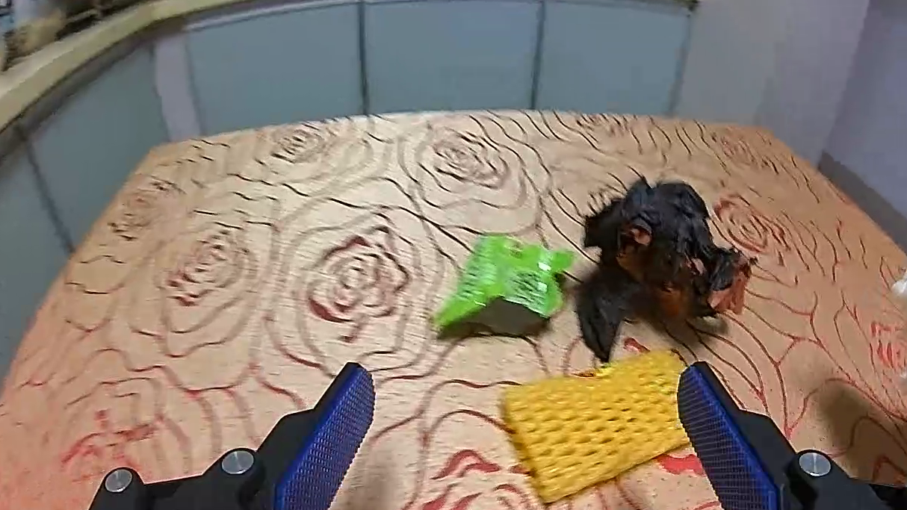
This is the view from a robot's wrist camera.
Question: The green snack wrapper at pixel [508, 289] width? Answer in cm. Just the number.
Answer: 5

